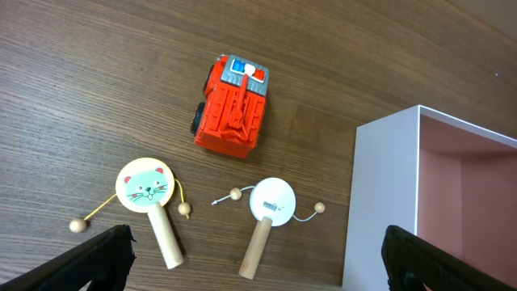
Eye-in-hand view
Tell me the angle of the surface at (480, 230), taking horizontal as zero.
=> 89°.
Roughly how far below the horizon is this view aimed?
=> 69°.
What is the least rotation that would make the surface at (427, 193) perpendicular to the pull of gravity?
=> 1°.
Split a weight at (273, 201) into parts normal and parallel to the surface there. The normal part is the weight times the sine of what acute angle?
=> 86°.
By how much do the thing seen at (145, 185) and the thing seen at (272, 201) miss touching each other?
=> 5 centimetres.
